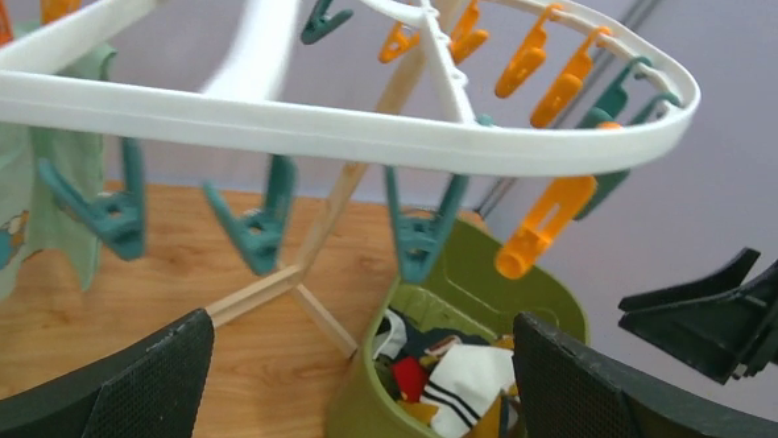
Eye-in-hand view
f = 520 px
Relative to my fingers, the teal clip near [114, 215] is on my left.
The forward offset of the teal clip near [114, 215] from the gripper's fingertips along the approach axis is 52mm.
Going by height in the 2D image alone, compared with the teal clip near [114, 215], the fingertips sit lower.
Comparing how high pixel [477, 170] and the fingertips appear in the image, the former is higher.
